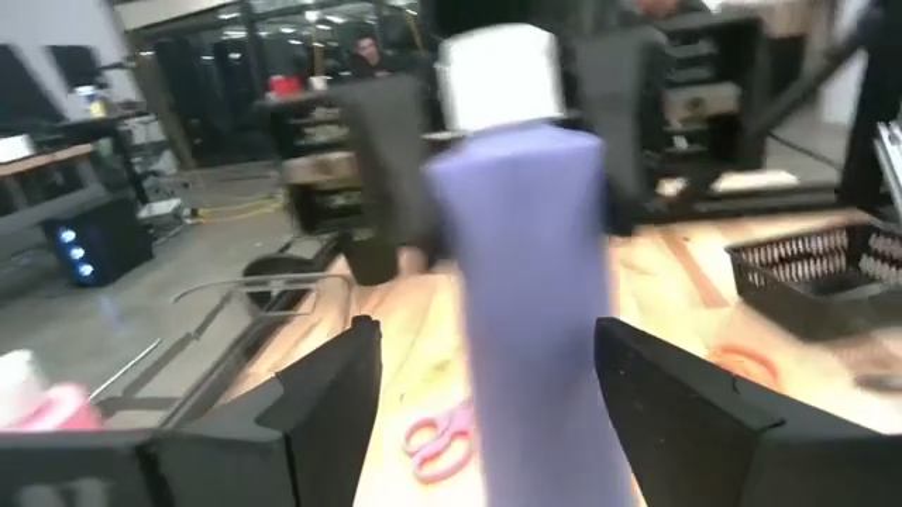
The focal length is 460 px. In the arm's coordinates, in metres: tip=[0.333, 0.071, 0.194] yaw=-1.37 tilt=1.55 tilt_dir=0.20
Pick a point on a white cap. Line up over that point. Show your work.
White cap: at (23, 386)
Going straight down, the gripper lands at: (504, 396)
Offset right in the picture ≈ -0.219 m
Offset up in the picture ≈ 0.077 m
Picture right, in the arm's axes = (cos(yaw), sin(yaw)) = (cos(-1.37), sin(-1.37)) = (0.199, -0.980)
Picture up, in the arm's axes = (-sin(yaw), cos(yaw)) = (0.980, 0.199)
Move = offset right × picture right + offset up × picture up = -0.219 × (0.199, -0.980) + 0.077 × (0.980, 0.199) = (0.032, 0.230) m
New position = tip + move = (0.333, 0.071) + (0.032, 0.230) = (0.365, 0.301) m
Length of the move = √(0.032² + 0.230²) = 0.232 m
Lined up before the move (within 0.02 m)? 0.232 ≥ 0.02, so no
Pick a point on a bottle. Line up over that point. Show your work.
Bottle: at (38, 409)
Going straight down, the gripper lands at: (504, 396)
Offset right in the picture ≈ -0.218 m
Offset up in the picture ≈ 0.077 m (as if seen from straight overhead; perspective puts the point's pixel below the landing spot)
Picture right, in the arm's axes = (cos(yaw), sin(yaw)) = (cos(-1.37), sin(-1.37)) = (0.199, -0.980)
Picture up, in the arm's axes = (-sin(yaw), cos(yaw)) = (0.980, 0.199)
Move = offset right × picture right + offset up × picture up = -0.218 × (0.199, -0.980) + 0.077 × (0.980, 0.199) = (0.032, 0.229) m
New position = tip + move = (0.333, 0.071) + (0.032, 0.229) = (0.365, 0.300) m
Length of the move = √(0.032² + 0.229²) = 0.231 m
Lined up before the move (within 0.02 m)? 0.231 ≥ 0.02, so no
